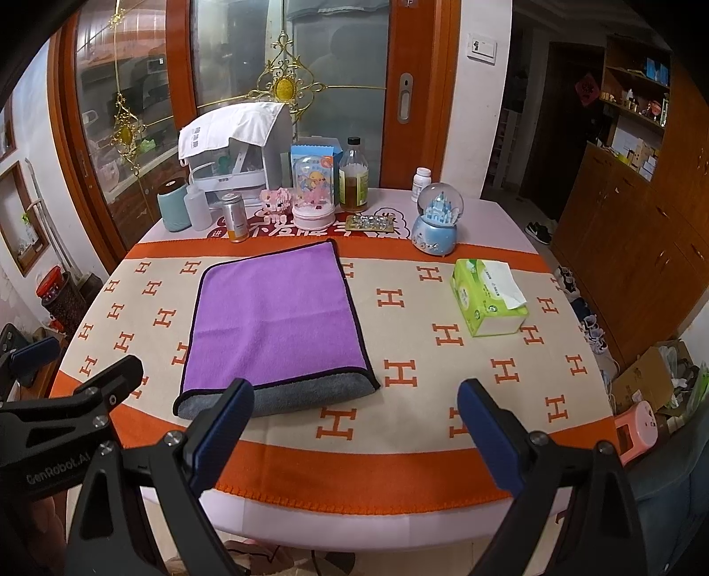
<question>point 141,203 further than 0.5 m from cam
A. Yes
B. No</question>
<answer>A. Yes</answer>
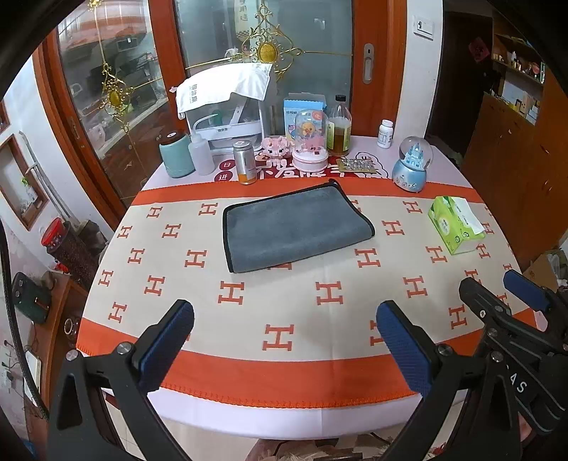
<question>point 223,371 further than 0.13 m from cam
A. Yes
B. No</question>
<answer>A. Yes</answer>
